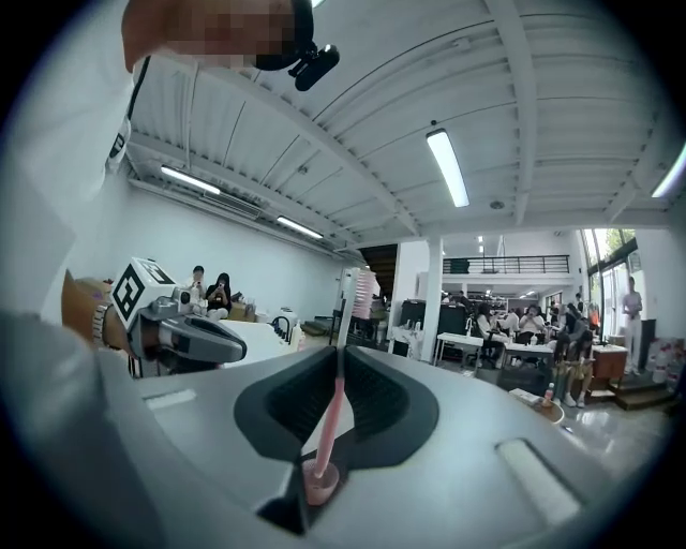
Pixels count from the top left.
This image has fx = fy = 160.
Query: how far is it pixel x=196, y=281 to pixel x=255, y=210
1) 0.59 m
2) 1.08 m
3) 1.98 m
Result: 3
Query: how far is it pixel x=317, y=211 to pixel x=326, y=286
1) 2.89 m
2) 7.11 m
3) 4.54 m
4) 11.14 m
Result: 1
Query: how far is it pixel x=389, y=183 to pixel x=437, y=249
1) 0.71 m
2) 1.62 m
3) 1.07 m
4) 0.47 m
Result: 2
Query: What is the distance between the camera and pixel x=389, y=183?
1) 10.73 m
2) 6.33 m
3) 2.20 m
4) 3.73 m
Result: 3
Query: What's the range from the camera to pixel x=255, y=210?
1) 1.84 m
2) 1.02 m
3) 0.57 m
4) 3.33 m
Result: 4
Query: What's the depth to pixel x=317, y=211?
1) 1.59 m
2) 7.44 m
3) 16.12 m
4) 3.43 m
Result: 4
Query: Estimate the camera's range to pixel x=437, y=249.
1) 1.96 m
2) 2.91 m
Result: 2
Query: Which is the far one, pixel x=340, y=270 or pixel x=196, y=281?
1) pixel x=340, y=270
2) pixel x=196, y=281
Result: 1
